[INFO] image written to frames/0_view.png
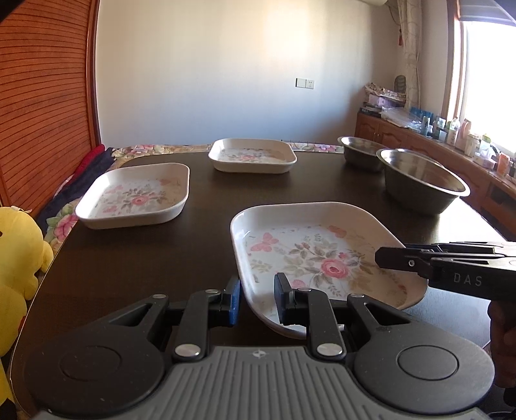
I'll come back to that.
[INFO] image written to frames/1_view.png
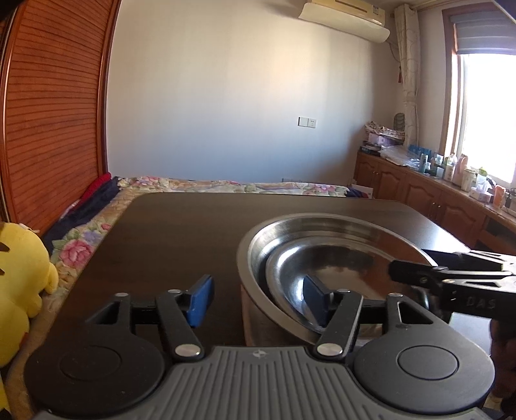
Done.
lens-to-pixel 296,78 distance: 1.82 m.
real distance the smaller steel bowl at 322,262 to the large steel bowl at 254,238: 0.07 m.
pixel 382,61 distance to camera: 1.80 m.
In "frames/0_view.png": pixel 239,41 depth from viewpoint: 1.53 m.
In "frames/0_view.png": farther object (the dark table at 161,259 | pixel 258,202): Pixel 258,202.
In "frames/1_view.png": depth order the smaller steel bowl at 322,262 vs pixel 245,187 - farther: Pixel 245,187.
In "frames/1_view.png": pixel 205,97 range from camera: 1.78 m.
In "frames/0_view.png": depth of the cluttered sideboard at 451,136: 1.22 m.
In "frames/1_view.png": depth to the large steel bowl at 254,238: 0.18 m.
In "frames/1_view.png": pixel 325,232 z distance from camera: 0.22 m.
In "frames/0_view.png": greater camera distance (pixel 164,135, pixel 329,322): Pixel 164,135.
